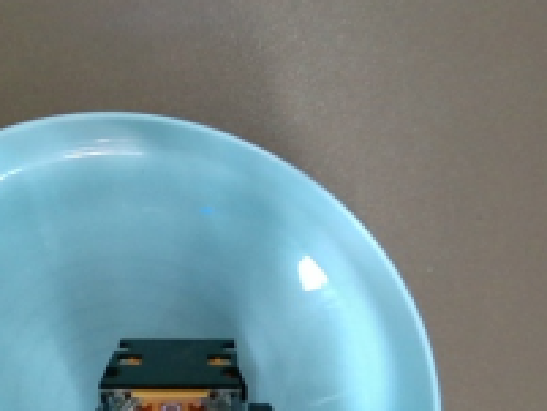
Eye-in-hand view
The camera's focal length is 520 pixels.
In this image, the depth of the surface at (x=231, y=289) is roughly 15.2 cm.
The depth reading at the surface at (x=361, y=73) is 15.7 cm.
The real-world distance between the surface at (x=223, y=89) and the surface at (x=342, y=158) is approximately 4.1 cm.
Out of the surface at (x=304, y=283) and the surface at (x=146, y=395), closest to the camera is the surface at (x=146, y=395).
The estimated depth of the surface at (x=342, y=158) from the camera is 15.9 cm.
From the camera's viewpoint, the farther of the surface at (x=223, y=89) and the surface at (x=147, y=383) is the surface at (x=223, y=89).
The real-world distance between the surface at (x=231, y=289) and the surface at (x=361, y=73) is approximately 7.4 cm.
